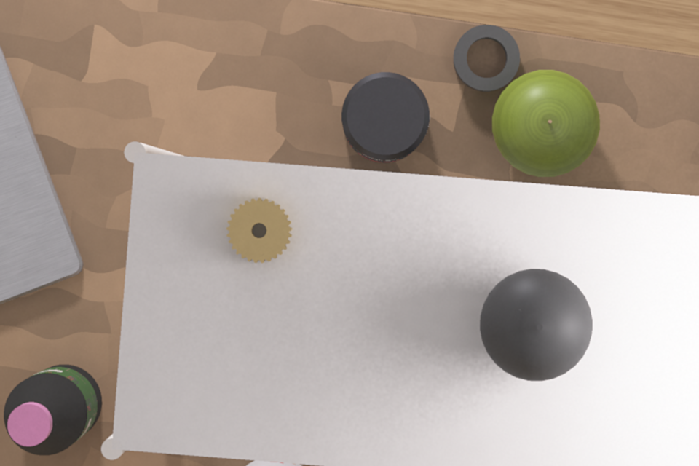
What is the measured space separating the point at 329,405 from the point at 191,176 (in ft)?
0.53

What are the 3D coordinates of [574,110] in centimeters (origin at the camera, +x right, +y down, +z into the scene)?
(17.2, -9.4, 207.8)

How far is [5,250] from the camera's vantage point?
2.14m

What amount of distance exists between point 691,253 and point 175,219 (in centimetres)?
31.2

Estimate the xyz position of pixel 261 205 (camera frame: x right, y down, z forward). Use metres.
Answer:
(-0.052, -0.016, 1.628)

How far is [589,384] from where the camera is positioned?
5.388 ft

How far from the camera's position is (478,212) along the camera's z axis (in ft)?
5.39

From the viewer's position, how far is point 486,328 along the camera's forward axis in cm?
159.4

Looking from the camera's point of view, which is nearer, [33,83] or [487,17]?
[33,83]

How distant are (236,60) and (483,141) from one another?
206 mm

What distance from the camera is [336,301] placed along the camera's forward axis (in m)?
1.64

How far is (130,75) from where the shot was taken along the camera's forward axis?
84.72 inches

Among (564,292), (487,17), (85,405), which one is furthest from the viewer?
(487,17)

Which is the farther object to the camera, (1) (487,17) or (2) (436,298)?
(1) (487,17)

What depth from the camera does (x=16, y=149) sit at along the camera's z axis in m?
2.14

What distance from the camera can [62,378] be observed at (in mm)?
2020

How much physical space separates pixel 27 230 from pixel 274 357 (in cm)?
54.6
